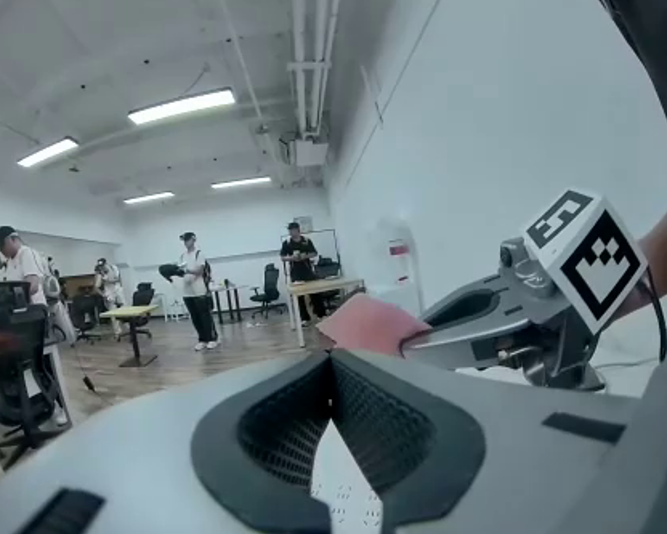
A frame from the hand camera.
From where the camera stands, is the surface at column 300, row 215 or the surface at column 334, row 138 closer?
surface at column 334, row 138
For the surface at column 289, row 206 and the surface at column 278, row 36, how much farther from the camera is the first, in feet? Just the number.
10.3
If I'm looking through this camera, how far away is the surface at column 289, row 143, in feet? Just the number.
11.1
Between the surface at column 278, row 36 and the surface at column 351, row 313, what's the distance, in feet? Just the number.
10.4
